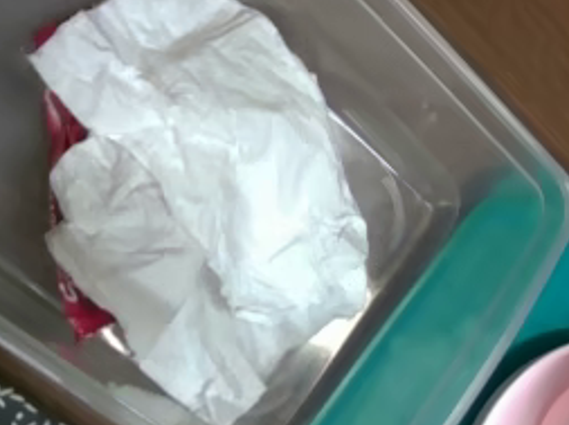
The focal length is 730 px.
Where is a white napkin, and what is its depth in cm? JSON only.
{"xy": [210, 237], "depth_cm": 30.6}
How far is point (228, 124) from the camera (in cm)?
30.2
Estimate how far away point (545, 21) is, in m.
0.426
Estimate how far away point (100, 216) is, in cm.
28.6
